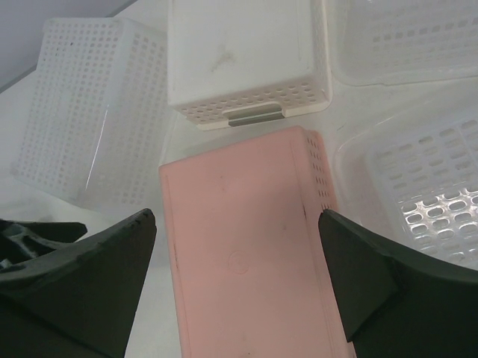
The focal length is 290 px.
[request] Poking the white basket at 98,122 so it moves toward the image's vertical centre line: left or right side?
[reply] left
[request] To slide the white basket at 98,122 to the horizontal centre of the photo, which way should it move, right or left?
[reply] right
